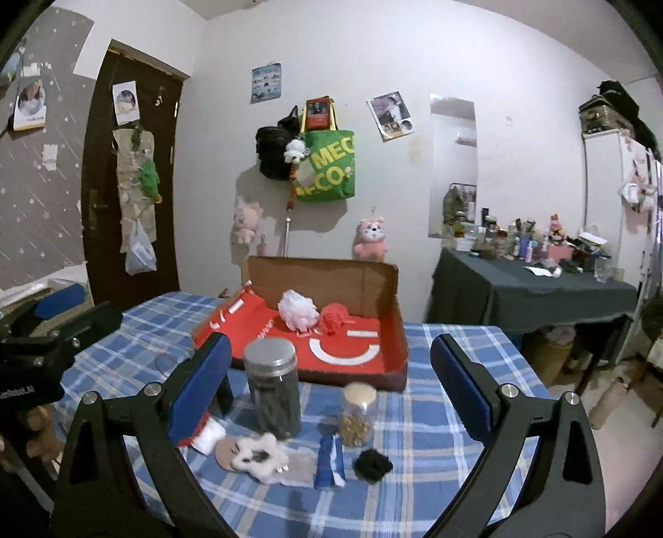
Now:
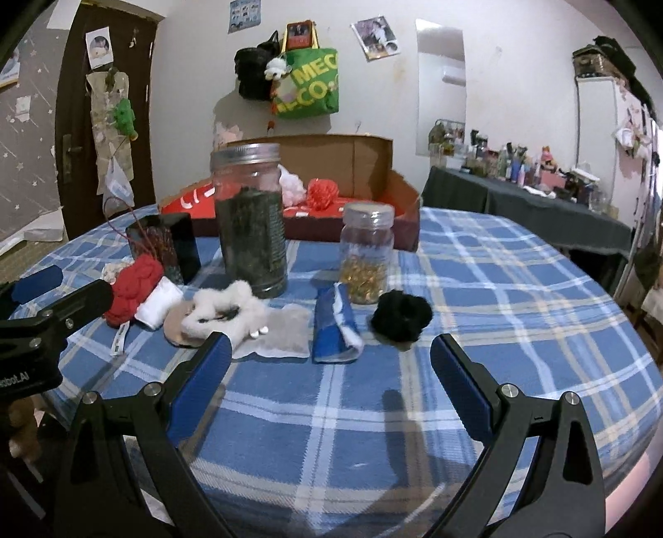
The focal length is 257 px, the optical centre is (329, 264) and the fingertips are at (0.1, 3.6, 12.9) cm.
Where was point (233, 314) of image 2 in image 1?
[265, 456]
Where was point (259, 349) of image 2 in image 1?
[282, 479]
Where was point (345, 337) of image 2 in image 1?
[335, 479]
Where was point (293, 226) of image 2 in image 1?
[307, 375]
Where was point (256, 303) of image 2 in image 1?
[280, 454]
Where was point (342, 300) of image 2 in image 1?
[336, 451]
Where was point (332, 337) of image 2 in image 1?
[327, 477]
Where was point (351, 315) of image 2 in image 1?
[341, 463]
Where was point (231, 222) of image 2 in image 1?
[259, 386]
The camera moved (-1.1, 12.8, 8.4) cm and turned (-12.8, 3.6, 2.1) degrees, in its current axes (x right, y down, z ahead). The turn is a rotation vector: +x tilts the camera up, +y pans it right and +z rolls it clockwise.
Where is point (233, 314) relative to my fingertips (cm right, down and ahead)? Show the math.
In image 1: (265, 456)
Lens distortion: too large to triangulate
Estimated depth ≈ 17.5 cm
Right of the camera ≈ -7.0 cm
Down from the camera ≈ 3.7 cm
From the fingertips = (right, down, depth) − fingertips = (-7.0, 3.7, 17.5) − (0.1, 3.6, 12.9) = (-7.1, 0.1, 4.6) cm
Would the fingertips close on that exact spot? no
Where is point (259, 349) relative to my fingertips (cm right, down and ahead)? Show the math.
In image 1: (282, 479)
Lens distortion: too large to triangulate
Estimated depth ≈ 15.4 cm
Right of the camera ≈ -4.5 cm
Down from the camera ≈ 5.5 cm
From the fingertips = (right, down, depth) − fingertips = (-4.5, 5.5, 15.4) − (0.1, 3.6, 12.9) = (-4.6, 1.9, 2.5) cm
Would the fingertips close on that exact spot? no
